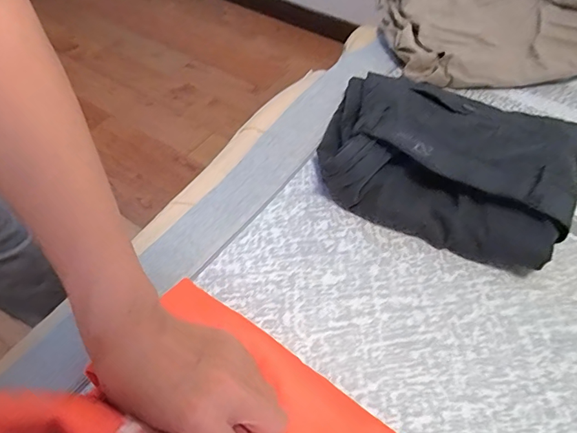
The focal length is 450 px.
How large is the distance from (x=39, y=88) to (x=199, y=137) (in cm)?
112.4

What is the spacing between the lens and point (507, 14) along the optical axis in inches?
23.72

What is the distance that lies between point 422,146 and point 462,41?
0.796 ft

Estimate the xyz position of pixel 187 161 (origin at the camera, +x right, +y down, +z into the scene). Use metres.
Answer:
(-0.288, -0.157, 1.283)

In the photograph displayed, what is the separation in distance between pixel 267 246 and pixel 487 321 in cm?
20.5

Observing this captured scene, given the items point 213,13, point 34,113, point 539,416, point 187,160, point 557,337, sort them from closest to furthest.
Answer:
point 34,113
point 539,416
point 557,337
point 187,160
point 213,13

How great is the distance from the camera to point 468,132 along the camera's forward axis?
44.3cm

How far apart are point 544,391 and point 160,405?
288 mm

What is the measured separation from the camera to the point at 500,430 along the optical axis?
33.5 centimetres

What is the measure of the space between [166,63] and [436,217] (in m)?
1.38

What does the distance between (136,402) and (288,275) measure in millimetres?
184

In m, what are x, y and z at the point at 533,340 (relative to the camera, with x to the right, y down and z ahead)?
(0.202, 0.103, 0.376)

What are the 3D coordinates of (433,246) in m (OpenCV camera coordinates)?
(0.137, 0.029, 0.432)

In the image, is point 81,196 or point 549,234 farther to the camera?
point 549,234

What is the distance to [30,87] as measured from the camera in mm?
260

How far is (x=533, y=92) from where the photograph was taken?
56.3cm

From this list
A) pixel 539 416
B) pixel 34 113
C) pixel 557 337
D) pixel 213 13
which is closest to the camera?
pixel 34 113

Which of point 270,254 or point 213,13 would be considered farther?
point 213,13

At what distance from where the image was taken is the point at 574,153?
418 millimetres

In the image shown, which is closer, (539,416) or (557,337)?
(539,416)

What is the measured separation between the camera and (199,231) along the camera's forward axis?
443 mm

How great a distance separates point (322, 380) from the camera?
33.7cm

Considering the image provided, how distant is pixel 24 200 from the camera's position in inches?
10.69
